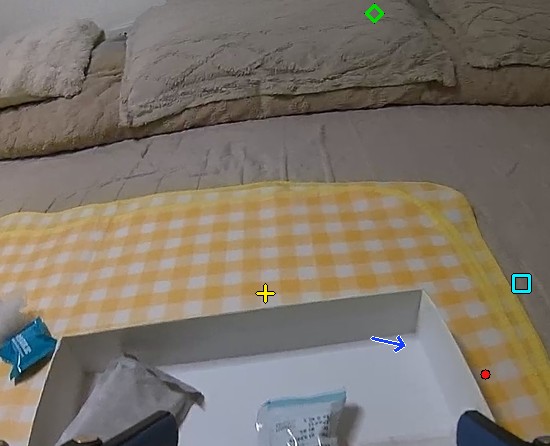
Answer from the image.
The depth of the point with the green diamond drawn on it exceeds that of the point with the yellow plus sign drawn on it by 19 inches.
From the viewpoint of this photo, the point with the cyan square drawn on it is 16 inches away.
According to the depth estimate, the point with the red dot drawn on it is 12 inches from the camera.
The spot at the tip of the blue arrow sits 14 inches from the camera.
